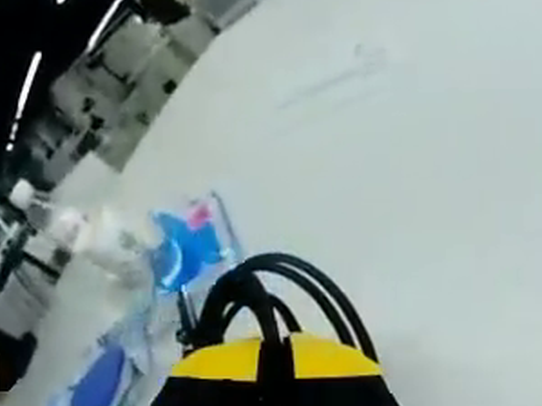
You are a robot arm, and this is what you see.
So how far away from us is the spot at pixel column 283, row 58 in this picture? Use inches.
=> 20.4 in
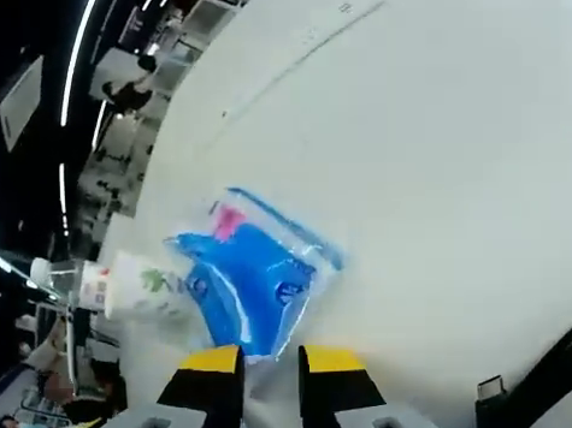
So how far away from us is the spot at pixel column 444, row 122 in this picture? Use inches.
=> 3.9 in
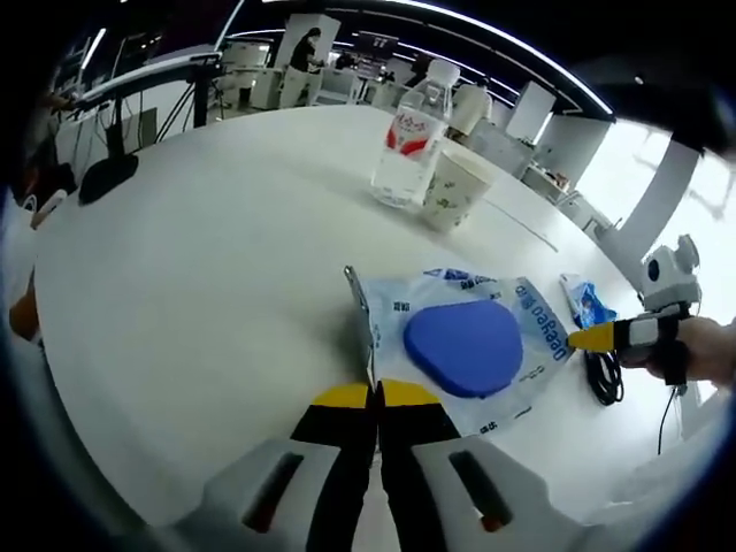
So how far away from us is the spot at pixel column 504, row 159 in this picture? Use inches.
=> 52.5 in
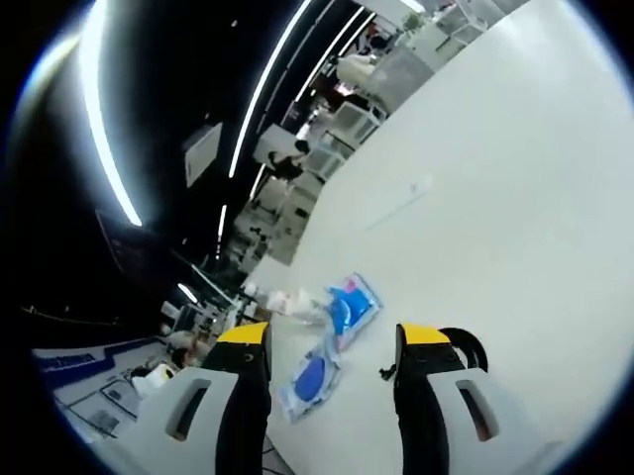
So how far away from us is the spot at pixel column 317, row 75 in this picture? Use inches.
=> 106.5 in
